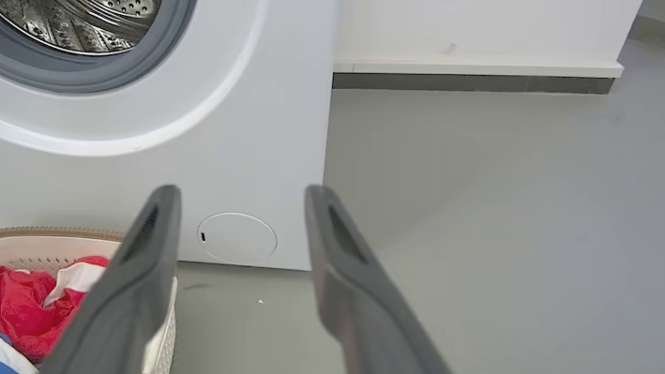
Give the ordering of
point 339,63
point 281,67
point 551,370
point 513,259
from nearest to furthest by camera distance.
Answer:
point 281,67, point 551,370, point 513,259, point 339,63

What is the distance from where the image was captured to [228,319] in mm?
650

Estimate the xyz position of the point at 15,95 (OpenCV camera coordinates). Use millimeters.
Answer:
(-382, -112, 493)

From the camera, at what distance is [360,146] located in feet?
3.258

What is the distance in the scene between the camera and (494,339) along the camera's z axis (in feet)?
2.231

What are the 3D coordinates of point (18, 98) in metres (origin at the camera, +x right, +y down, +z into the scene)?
(-0.380, -0.108, 0.497)

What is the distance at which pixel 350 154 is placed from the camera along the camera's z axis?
3.186 feet

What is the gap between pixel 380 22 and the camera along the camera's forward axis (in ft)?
3.456

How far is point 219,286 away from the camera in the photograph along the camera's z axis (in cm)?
69.0

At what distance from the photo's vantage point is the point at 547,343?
68.5cm

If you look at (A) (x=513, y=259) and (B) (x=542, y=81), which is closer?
(A) (x=513, y=259)

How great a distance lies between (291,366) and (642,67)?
1192mm

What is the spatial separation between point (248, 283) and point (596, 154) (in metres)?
0.739

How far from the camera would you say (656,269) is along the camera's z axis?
2.621 feet

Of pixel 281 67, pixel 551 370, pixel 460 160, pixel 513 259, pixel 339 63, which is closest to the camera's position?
pixel 281 67

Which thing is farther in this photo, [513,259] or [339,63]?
[339,63]

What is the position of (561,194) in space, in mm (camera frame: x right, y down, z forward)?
(398, 12, 916)

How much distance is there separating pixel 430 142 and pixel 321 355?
0.545 meters

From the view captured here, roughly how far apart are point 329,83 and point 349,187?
42.7cm

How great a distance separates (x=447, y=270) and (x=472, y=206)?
16.2 centimetres

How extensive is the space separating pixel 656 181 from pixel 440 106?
414 mm

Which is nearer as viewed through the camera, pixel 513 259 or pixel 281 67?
pixel 281 67

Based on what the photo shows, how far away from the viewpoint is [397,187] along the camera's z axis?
0.902m
